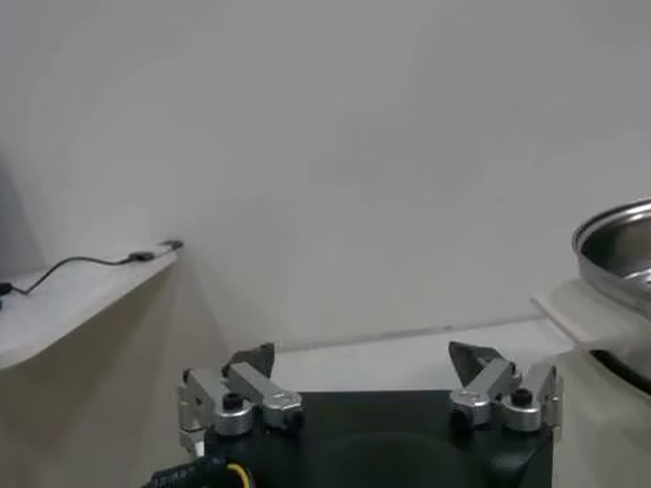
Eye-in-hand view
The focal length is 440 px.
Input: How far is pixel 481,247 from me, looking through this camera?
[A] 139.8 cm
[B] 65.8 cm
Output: B
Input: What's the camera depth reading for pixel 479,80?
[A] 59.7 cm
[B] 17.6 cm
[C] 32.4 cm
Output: A
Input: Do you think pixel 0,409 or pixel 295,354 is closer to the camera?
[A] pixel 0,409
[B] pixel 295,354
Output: B
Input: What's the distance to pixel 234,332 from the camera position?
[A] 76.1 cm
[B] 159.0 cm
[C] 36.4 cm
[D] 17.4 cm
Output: A
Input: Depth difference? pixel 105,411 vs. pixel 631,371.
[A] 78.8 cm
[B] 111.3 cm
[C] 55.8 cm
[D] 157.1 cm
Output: C
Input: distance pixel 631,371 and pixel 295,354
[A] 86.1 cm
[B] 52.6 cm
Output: B
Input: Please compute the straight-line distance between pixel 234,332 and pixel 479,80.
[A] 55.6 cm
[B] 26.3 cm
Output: A
